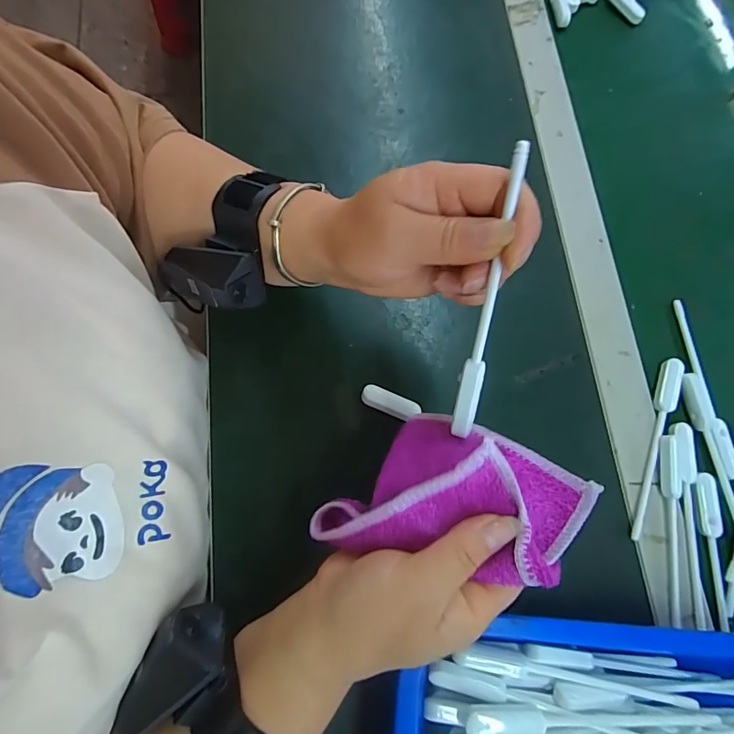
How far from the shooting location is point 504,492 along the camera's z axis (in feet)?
0.72

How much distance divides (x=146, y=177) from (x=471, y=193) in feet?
0.66

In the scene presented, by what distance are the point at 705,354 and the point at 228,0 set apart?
0.54 metres

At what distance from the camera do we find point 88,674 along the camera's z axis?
188 mm

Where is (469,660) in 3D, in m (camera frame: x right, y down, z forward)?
(0.060, 0.171, 0.258)

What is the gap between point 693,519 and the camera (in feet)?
1.06

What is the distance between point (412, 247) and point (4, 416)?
0.18m

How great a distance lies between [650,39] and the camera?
1.470 feet

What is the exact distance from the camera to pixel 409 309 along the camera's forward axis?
0.35 meters

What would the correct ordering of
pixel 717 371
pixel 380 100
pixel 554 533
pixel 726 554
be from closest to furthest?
pixel 554 533 → pixel 726 554 → pixel 717 371 → pixel 380 100

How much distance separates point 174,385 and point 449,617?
0.19 m

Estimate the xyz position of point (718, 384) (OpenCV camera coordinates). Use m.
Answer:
(0.281, 0.014, 0.355)

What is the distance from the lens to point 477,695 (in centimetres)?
25.5

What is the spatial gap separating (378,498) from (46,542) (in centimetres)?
15.1

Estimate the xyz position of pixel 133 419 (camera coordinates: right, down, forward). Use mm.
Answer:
(-117, 27, 222)

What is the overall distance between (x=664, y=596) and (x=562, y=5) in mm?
536

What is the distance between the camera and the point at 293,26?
1.389ft

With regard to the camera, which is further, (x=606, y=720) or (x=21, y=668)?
(x=606, y=720)

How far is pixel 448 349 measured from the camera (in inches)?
13.68

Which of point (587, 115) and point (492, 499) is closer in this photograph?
point (492, 499)

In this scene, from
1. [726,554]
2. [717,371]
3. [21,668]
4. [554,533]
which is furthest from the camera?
[717,371]

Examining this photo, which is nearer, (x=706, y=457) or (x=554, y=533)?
(x=554, y=533)

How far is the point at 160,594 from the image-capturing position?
22.7 cm
